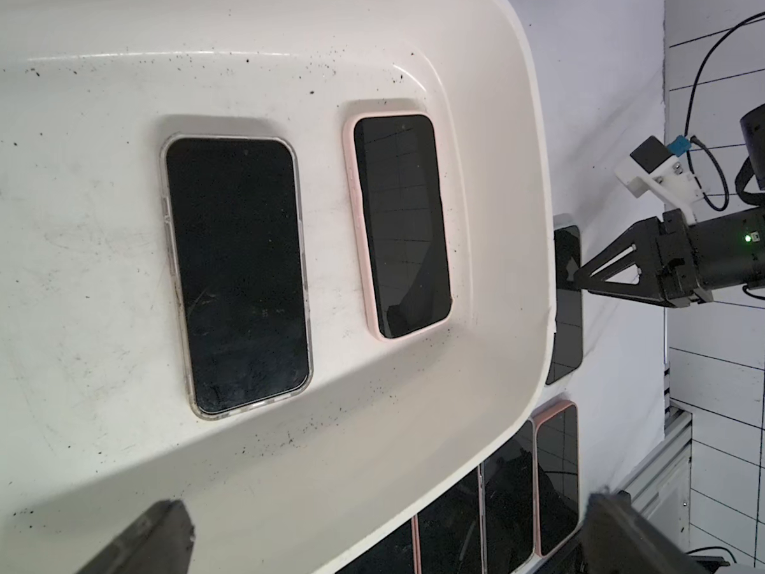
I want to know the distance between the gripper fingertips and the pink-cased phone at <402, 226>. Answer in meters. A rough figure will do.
0.23 meters
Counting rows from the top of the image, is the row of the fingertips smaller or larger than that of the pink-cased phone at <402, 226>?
larger
